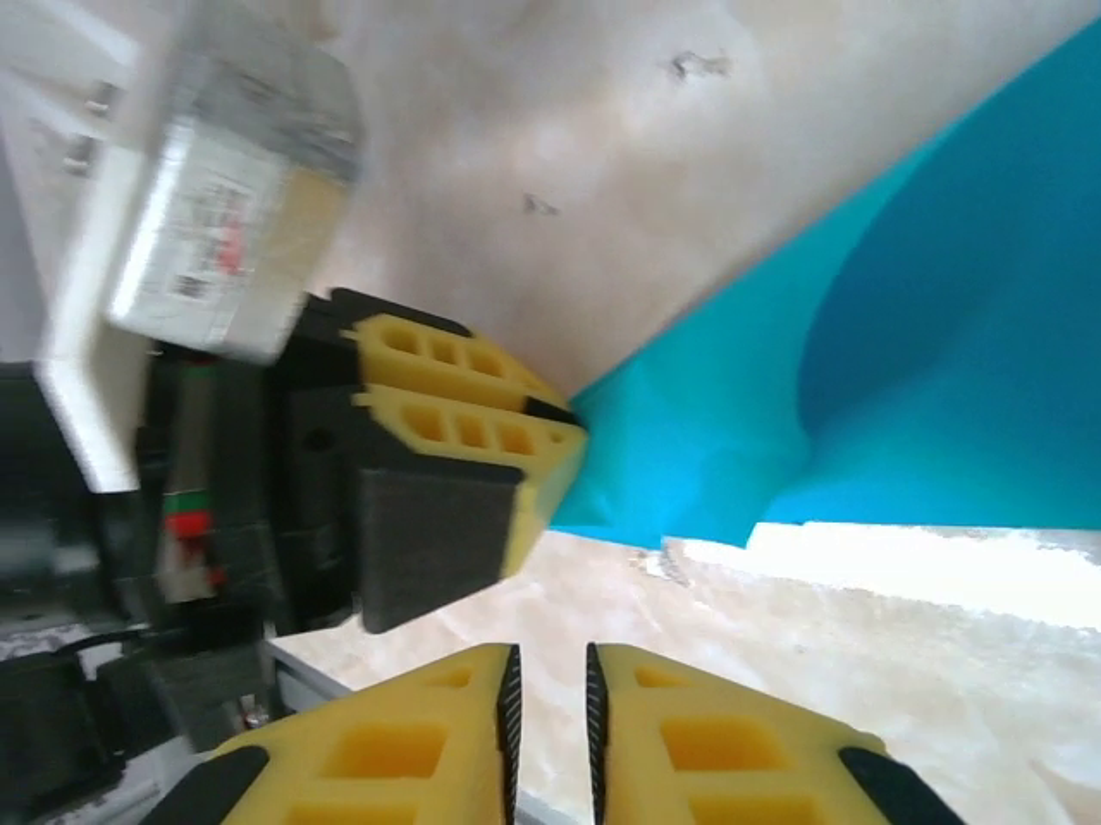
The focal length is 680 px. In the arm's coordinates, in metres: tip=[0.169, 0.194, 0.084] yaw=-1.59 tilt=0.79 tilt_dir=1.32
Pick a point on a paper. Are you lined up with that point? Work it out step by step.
Paper: pixel (859, 380)
Spot straight below the gripper: (796, 514)
Error right in the picture ~ 0.009 m
Error up in the picture ~ 0.030 m
Picture right, in the arm's axes = (cos(yaw), sin(yaw)) = (cos(-1.59), sin(-1.59)) = (-0.019, -1.000)
Picture up, in the arm's axes = (-sin(yaw), cos(yaw)) = (1.000, -0.019)
Move = error right * picture right + error up * picture up = 0.009 * (-0.019, -1.000) + 0.030 * (1.000, -0.019) = (0.030, -0.010) m
Goal = tip + move = (0.169, 0.194) + (0.030, -0.010) = (0.199, 0.184) m
Distance to move = sqrt(0.030**2 + (-0.010)**2) = 0.032 m
Lined up (within 0.02 m)? 0.032 >= 0.02, so no
